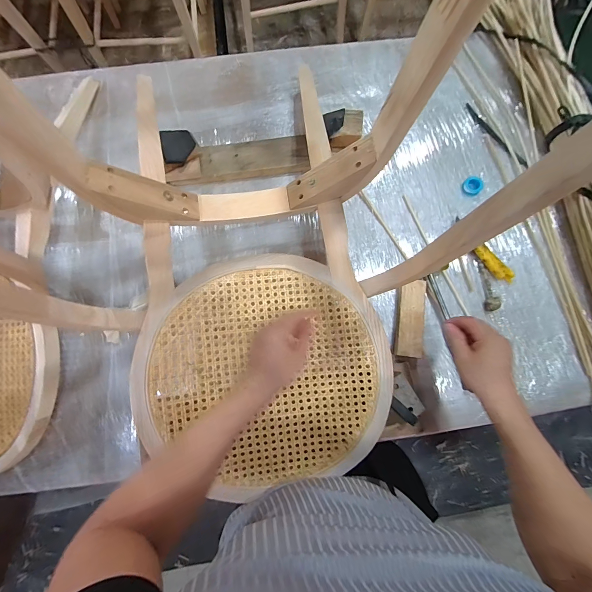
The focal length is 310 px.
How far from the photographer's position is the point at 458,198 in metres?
0.718

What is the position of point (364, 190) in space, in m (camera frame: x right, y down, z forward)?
(0.164, -0.250, 0.731)

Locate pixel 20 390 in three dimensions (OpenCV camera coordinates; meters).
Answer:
(-0.513, 0.176, 0.572)

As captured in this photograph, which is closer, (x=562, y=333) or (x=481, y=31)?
(x=562, y=333)

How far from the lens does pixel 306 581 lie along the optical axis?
0.214m

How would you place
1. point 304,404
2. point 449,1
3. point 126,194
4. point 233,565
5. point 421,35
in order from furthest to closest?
point 304,404
point 126,194
point 421,35
point 449,1
point 233,565

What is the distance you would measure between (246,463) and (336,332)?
284 millimetres

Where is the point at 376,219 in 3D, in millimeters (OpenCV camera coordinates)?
(185, -177, 711)

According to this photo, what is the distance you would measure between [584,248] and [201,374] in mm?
829

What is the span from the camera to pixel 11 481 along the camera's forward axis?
606 mm

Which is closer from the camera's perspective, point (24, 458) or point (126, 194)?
point (126, 194)

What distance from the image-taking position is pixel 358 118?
663mm

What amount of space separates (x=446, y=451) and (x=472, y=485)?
0.481ft

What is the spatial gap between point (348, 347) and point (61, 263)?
661 millimetres

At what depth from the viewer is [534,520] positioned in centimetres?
38.4

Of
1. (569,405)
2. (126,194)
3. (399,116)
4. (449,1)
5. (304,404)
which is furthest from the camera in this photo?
(569,405)

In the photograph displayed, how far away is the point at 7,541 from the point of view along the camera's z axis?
0.653 meters

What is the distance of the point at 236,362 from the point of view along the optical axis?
550mm

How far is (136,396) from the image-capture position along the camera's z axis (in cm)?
50.2

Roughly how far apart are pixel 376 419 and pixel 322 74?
2.809 ft

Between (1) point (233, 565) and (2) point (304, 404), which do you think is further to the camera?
(2) point (304, 404)

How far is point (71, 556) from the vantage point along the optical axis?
0.285 m

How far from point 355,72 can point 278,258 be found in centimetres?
60.5
